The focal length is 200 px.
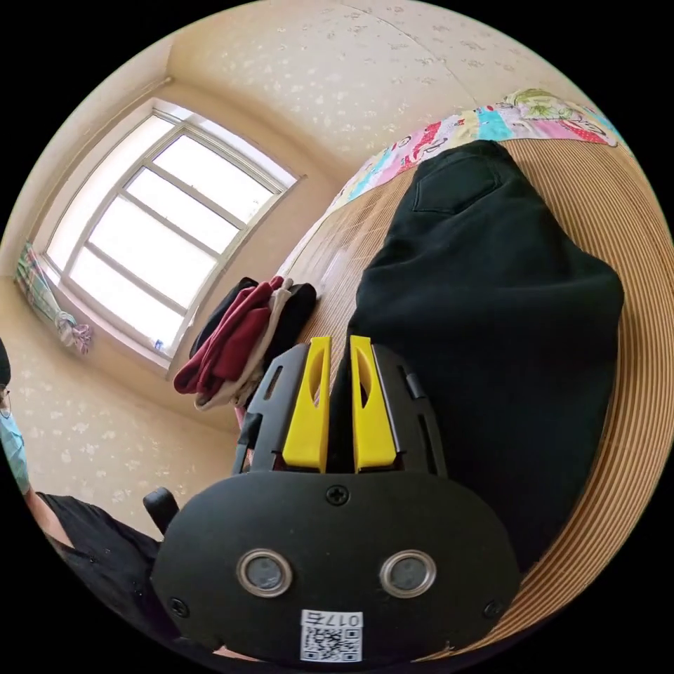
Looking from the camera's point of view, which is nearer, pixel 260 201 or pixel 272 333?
pixel 272 333

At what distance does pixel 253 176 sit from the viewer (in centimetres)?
121.6

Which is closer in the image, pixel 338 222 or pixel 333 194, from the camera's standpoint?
pixel 338 222

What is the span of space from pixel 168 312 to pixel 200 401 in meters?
1.335

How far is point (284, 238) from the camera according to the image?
127.3 centimetres

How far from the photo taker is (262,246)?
1.218 m

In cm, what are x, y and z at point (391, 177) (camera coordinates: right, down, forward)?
(17.1, -53.9, 48.7)

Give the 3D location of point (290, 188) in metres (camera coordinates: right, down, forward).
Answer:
(-0.365, -1.177, 1.190)

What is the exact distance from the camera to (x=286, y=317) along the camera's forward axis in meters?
0.372

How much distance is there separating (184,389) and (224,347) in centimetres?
11.6

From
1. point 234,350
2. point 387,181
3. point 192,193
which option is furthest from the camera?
point 192,193

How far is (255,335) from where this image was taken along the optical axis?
13.54 inches

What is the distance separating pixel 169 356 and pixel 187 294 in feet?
1.550

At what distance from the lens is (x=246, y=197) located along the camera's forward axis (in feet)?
4.173

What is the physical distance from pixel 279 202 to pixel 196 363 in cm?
139.7

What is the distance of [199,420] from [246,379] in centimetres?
137.4

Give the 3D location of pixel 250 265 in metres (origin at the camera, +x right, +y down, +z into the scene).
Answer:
(-0.601, -0.545, 1.212)

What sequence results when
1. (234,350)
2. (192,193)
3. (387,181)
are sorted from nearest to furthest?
(234,350) < (387,181) < (192,193)

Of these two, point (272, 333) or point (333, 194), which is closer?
point (272, 333)

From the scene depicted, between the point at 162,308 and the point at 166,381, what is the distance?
53.7cm

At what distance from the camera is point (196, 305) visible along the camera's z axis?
3.792ft

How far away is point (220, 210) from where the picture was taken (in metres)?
1.170

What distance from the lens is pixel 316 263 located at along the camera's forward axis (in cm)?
54.1
